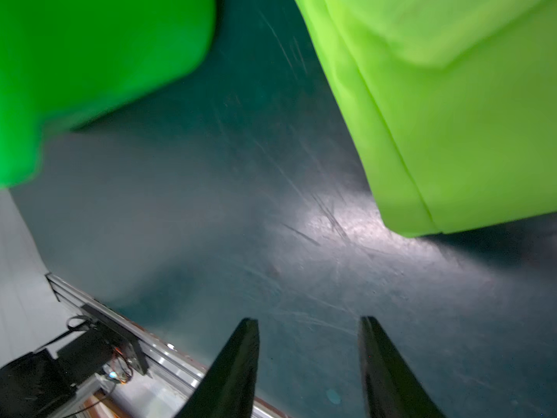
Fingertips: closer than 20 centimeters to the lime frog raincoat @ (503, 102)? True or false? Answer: true
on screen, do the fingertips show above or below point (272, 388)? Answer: above
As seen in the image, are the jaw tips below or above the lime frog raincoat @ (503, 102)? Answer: below
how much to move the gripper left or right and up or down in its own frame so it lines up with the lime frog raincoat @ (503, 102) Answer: 6.0 centimeters to the right, 7.5 centimeters up
